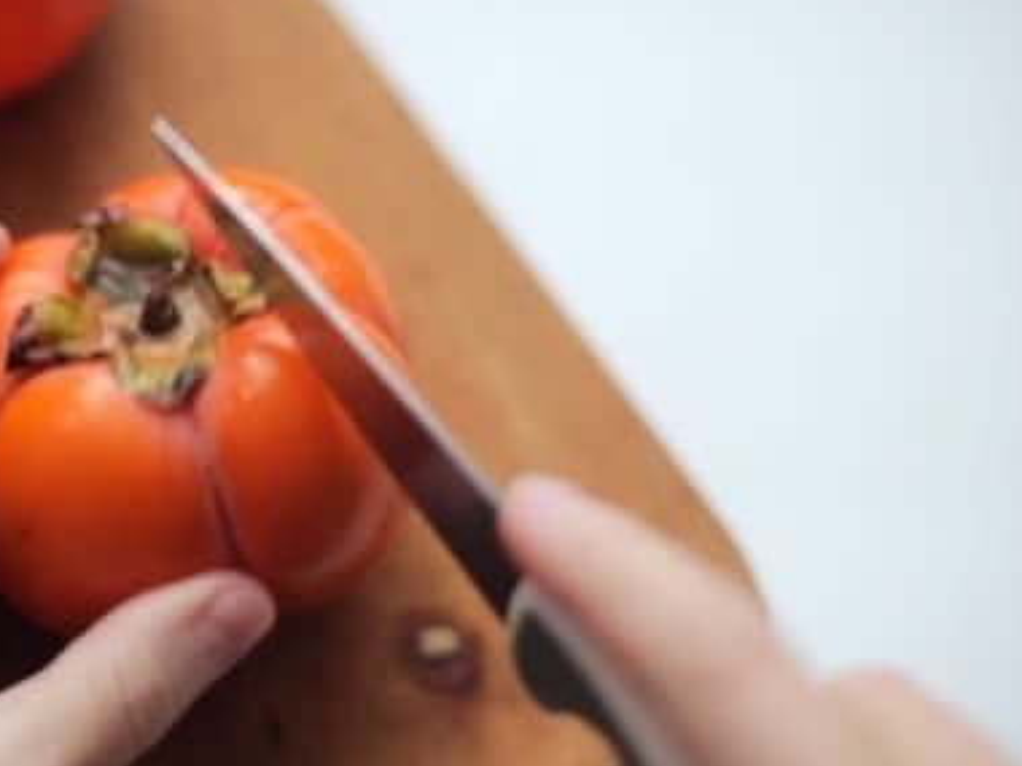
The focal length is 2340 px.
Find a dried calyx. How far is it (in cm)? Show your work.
Location: (138, 307)
Edges: (17, 321), (262, 296)
Size in pixels = sqrt((262 - 17)^2 + (321 - 296)^2) = 246 px
Actual size: about 3.8 cm
Depth = focal length * actual size / size in pixels = 2340 * 3.8 / 246 = 36.1 cm
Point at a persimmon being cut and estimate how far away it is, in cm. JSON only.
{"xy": [154, 409], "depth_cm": 34.5}
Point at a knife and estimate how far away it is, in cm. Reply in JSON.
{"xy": [434, 479], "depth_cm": 33.6}
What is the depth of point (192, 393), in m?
0.35
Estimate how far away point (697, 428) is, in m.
0.46
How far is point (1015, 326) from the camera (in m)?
0.47
